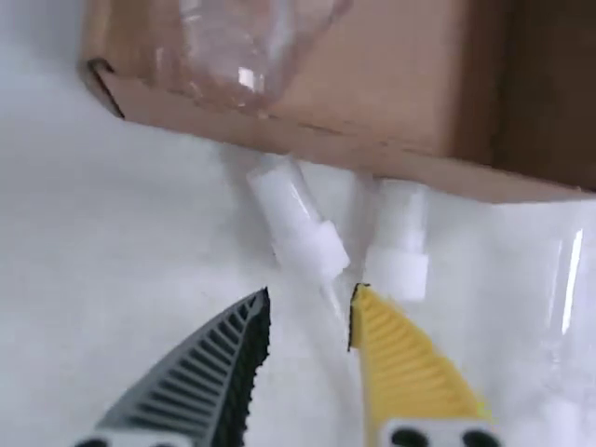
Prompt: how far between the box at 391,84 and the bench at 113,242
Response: Approximately 0.123 meters.

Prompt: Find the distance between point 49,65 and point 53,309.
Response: I get 0.083 meters.

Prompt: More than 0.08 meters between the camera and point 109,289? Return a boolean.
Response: True

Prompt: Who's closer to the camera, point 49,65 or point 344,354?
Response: Point 49,65, by the look of it.

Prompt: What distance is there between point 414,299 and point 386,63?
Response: Somewhere around 0.099 meters.

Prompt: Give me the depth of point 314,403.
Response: 0.169 meters from the camera.

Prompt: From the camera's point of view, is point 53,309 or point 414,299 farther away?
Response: point 414,299

